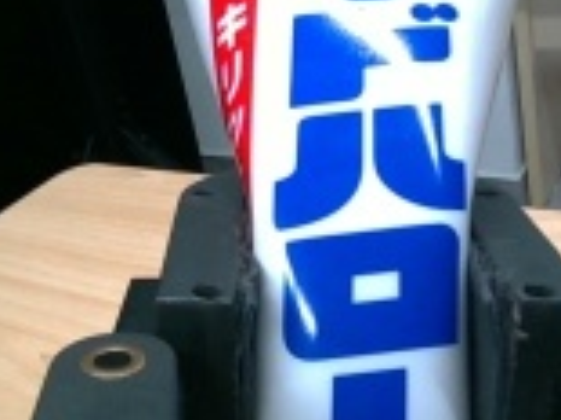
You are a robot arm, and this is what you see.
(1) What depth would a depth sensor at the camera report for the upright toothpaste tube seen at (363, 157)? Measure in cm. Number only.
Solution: 8.6
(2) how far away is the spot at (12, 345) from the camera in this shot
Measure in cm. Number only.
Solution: 40.4
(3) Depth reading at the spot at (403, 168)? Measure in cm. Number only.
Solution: 8.5
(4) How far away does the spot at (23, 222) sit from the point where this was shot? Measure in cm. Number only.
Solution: 53.2
